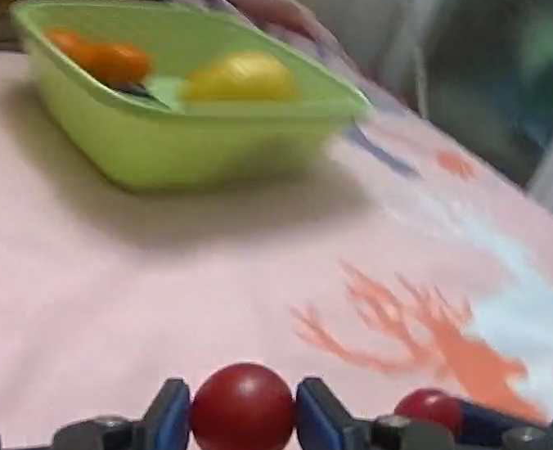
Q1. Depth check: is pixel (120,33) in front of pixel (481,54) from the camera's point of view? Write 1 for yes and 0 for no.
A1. 1

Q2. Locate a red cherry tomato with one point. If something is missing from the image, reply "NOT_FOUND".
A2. (244,425)

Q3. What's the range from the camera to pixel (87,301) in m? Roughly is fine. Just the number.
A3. 0.22

